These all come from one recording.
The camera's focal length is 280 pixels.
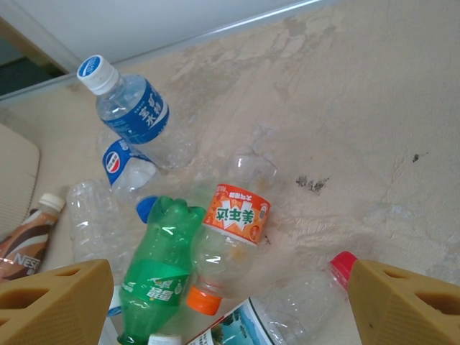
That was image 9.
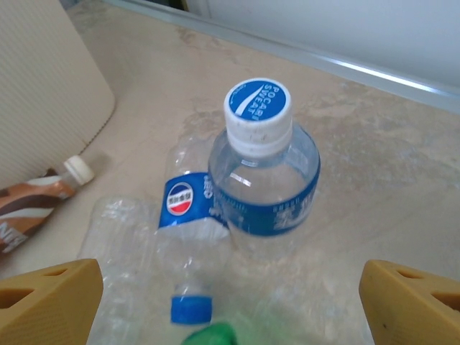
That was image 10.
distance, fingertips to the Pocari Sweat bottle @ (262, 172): 0.059m
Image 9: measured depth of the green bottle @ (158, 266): 0.268m
